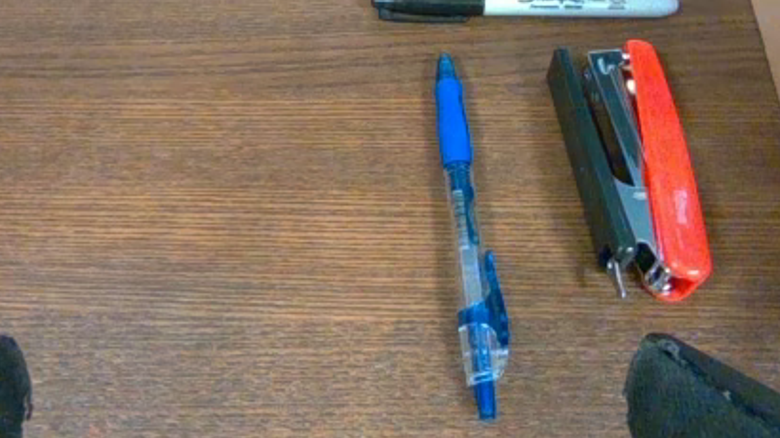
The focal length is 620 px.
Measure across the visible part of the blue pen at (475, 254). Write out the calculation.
True size ≈ 12.8 cm
Edges: (457, 79), (493, 418)
Size in pixels = √((493 − 457)² + (418 − 79)²) = 341 px
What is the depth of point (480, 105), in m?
0.258
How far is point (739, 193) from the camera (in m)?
0.230
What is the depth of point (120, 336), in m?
0.210
